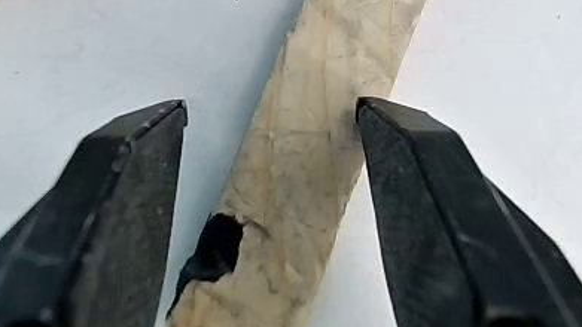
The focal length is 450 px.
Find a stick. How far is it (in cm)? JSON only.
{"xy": [249, 281], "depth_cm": 8.9}
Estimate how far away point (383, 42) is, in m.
0.105
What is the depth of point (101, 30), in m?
0.119
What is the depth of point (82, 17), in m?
0.119
